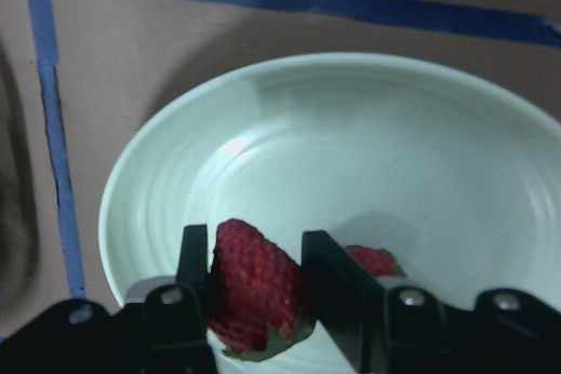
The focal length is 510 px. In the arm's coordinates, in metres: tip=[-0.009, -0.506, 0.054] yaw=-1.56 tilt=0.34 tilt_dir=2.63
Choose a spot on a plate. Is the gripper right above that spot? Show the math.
Plate: pixel (404, 155)
Where the gripper would land: (260, 253)
Error right in the picture ~ 0.046 m
Error up in the picture ~ 0.015 m
Picture right, in the arm's axes = (cos(yaw), sin(yaw)) = (cos(-1.56), sin(-1.56)) = (0.011, -1.000)
Picture up, in the arm's axes = (-sin(yaw), cos(yaw)) = (1.000, 0.011)
Move = error right * picture right + error up * picture up = 0.046 * (0.011, -1.000) + 0.015 * (1.000, 0.011) = (0.016, -0.046) m
Target = tip + move = (-0.009, -0.506) + (0.016, -0.046) = (0.007, -0.552) m
Length of the move = sqrt(0.016**2 + (-0.046)**2) = 0.049 m
Lined up (within 0.02 m)? 0.049 >= 0.02, so no
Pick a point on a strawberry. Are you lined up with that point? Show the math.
Strawberry: pixel (257, 295)
Where the gripper would land: (260, 253)
Error right in the picture ~ 0.002 m
Error up in the picture ~ 0.010 m (measured parallel to the ground, though from here the point appears below the landing spot)
Picture right, in the arm's axes = (cos(yaw), sin(yaw)) = (cos(-1.56), sin(-1.56)) = (0.011, -1.000)
Picture up, in the arm's axes = (-sin(yaw), cos(yaw)) = (1.000, 0.011)
Move = error right * picture right + error up * picture up = 0.002 * (0.011, -1.000) + 0.010 * (1.000, 0.011) = (0.010, -0.002) m
Target = tip + move = (-0.009, -0.506) + (0.010, -0.002) = (0.001, -0.508) m
Length of the move = sqrt(0.010**2 + (-0.002)**2) = 0.010 m
Lined up (within 0.02 m)? 0.010 < 0.02, so yes
